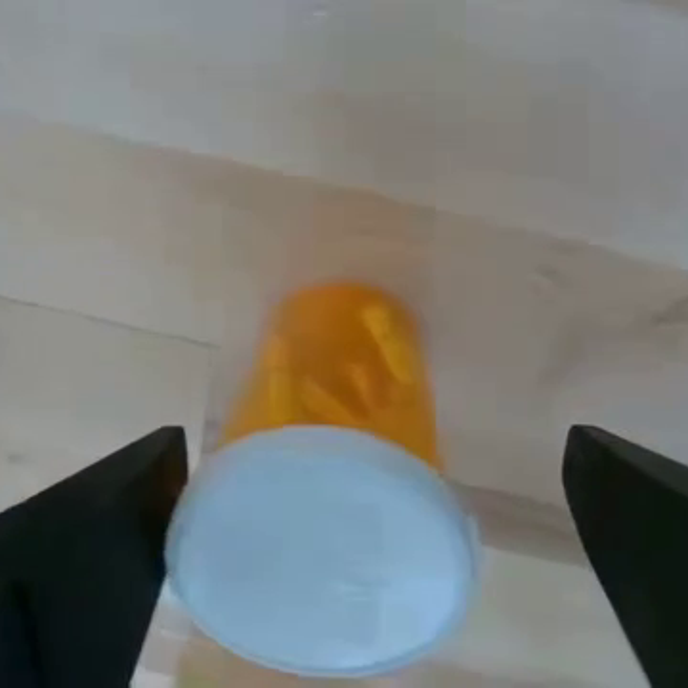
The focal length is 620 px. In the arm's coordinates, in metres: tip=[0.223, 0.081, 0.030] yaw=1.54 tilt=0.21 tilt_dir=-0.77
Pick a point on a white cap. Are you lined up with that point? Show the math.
White cap: at (323, 551)
Going straight down, the gripper lands at: (377, 451)
Error right in the image ≈ -0.005 m
Error up in the image ≈ 0.006 m (measured parallel to the ground, though from here the point appears below the landing spot)
Image right, in the arm's axes = (cos(yaw), sin(yaw)) = (cos(1.54), sin(1.54)) = (0.031, 1.000)
Image up, in the arm's axes = (-sin(yaw), cos(yaw)) = (-1.000, 0.031)
Move = error right × image right + error up × image up = -0.005 × (0.031, 1.000) + 0.006 × (-1.000, 0.031) = (-0.006, -0.005) m
Goal = tip + move = (0.223, 0.081) + (-0.006, -0.005) = (0.217, 0.076) m
Length of the move = √((-0.006)² + (-0.005)²) = 0.008 m
Lined up (within 0.02 m)? 0.008 < 0.02, so yes
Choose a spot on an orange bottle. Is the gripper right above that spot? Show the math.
Orange bottle: at (333, 385)
Going straight down, the gripper lands at: (377, 451)
Error right in the image ≈ -0.007 m
Error up in the image ≈ 0.014 m
Image right, in the arm's axes = (cos(yaw), sin(yaw)) = (cos(1.54), sin(1.54)) = (0.031, 1.000)
Image up, in the arm's axes = (-sin(yaw), cos(yaw)) = (-1.000, 0.031)
Move = error right × image right + error up × image up = -0.007 × (0.031, 1.000) + 0.014 × (-1.000, 0.031) = (-0.014, -0.007) m
Goal = tip + move = (0.223, 0.081) + (-0.014, -0.007) = (0.209, 0.074) m
Length of the move = √((-0.014)² + (-0.007)²) = 0.016 m
Lined up (within 0.02 m)? 0.016 < 0.02, so yes
